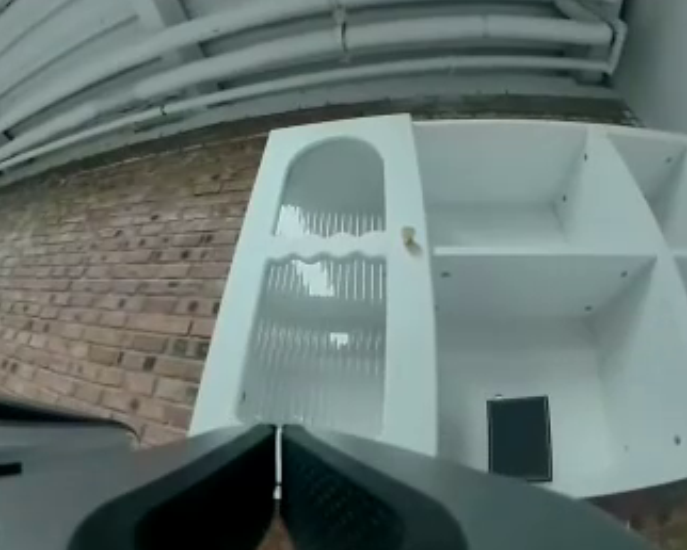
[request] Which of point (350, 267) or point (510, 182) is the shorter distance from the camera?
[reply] Point (350, 267)
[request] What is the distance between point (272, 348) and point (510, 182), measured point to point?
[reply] 25.5 in
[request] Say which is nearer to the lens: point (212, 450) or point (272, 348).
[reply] Point (212, 450)
